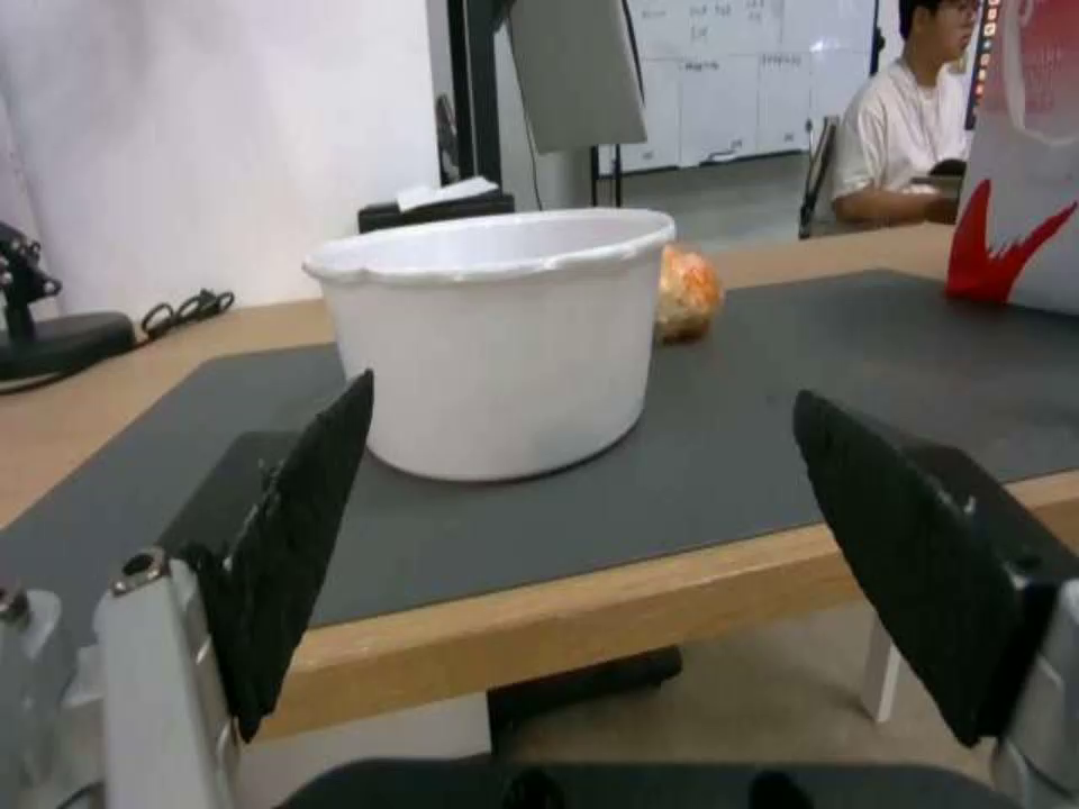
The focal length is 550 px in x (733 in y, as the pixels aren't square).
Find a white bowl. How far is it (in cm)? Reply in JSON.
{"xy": [500, 329], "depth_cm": 26.0}
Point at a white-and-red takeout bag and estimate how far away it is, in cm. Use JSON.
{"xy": [1017, 232], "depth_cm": 46.6}
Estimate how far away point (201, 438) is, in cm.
38.0
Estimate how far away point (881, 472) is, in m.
0.097
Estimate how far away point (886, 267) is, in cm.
68.6
